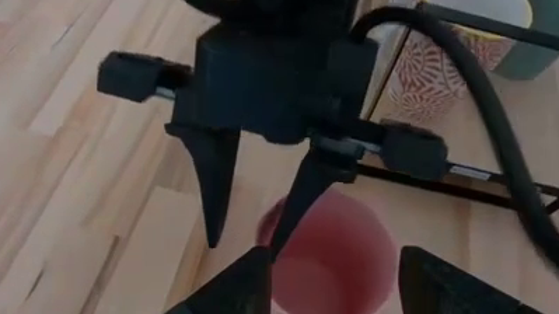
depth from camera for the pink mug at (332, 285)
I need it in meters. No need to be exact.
around 0.33 m
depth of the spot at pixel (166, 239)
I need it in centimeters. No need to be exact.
around 36 cm
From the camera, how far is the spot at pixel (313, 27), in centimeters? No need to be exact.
around 21 cm
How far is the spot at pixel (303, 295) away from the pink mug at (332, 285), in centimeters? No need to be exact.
around 2 cm
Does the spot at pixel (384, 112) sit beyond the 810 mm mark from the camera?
nope
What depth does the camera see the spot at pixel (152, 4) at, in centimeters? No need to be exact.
around 49 cm
